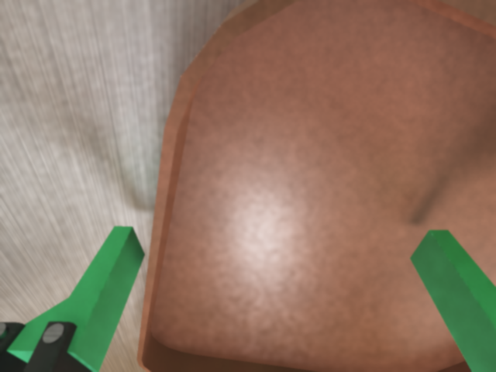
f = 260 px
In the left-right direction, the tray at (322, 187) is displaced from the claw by 16 mm to the right.
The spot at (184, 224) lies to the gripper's left.
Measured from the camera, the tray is 96 mm away.
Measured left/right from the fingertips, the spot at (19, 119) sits 87 mm to the left.
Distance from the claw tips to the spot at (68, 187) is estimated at 87 mm.
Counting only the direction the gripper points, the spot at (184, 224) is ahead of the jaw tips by 11 mm.
